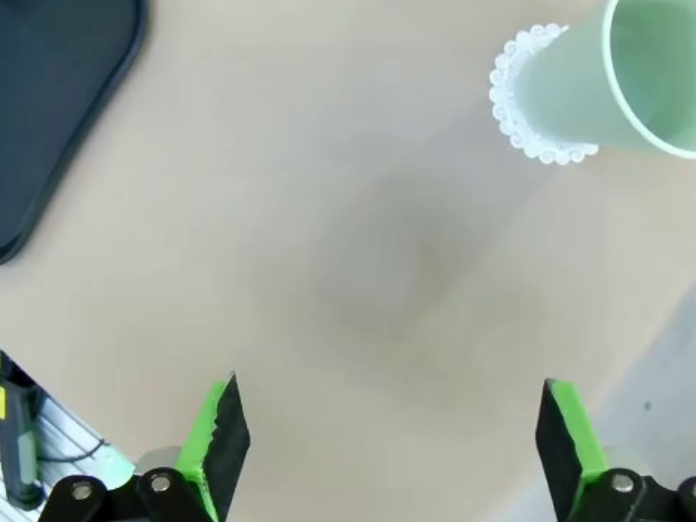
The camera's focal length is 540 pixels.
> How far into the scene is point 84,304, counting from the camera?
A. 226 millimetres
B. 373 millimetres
B
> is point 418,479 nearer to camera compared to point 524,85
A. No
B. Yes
A
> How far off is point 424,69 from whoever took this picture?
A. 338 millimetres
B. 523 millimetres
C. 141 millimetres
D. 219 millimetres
A
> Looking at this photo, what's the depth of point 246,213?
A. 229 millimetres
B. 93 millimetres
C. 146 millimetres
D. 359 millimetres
D
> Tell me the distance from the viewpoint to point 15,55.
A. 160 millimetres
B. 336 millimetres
B
